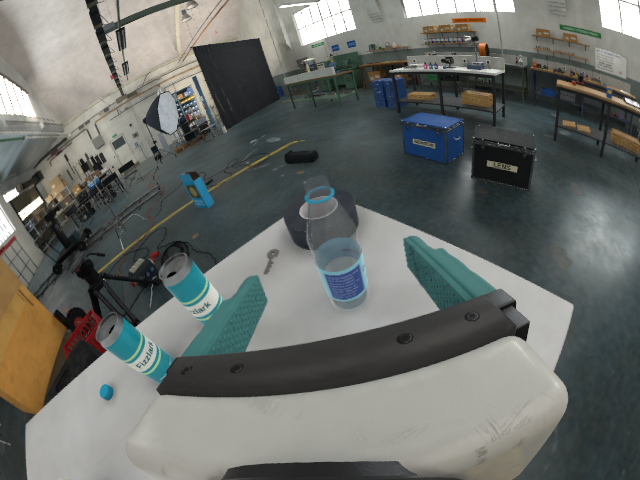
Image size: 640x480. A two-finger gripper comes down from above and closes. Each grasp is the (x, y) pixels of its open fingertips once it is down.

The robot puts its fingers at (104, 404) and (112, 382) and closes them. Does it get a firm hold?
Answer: Yes

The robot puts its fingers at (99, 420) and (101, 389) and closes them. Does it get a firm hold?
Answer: No

